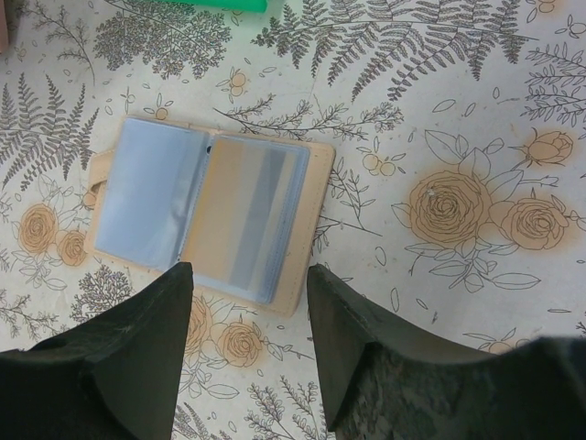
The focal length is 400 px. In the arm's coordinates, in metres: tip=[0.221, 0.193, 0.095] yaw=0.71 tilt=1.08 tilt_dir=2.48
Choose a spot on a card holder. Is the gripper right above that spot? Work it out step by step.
Card holder: pixel (153, 188)
Going straight down, the gripper lands at: (305, 279)
Offset right in the picture ~ -0.097 m
Offset up in the picture ~ 0.061 m
Picture right, in the arm's axes = (cos(yaw), sin(yaw)) = (cos(0.71), sin(0.71)) = (0.758, 0.652)
Picture up, in the arm's axes = (-sin(yaw), cos(yaw)) = (-0.652, 0.758)
Move = offset right * picture right + offset up * picture up = -0.097 * (0.758, 0.652) + 0.061 * (-0.652, 0.758) = (-0.113, -0.017) m
Target = tip + move = (0.221, 0.193) + (-0.113, -0.017) = (0.108, 0.176) m
Length of the move = sqrt((-0.113)**2 + (-0.017)**2) = 0.114 m
Lined up (within 0.02 m)? 0.114 >= 0.02, so no
